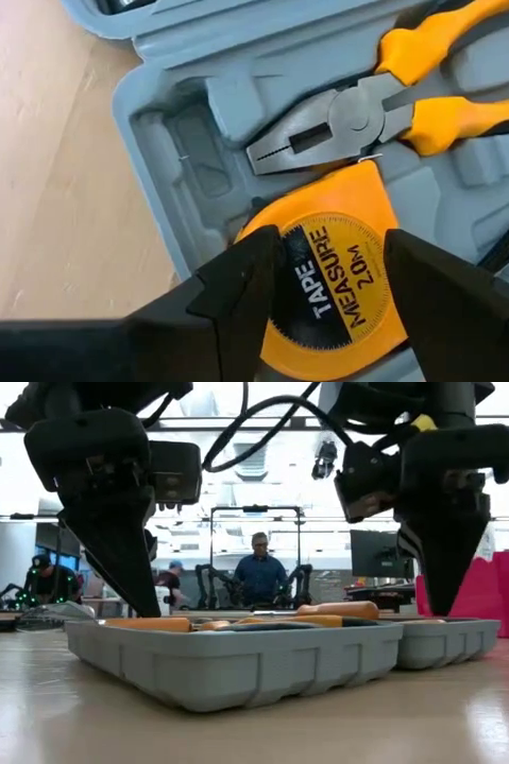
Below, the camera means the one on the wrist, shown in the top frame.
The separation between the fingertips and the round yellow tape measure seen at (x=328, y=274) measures 1.2 cm.
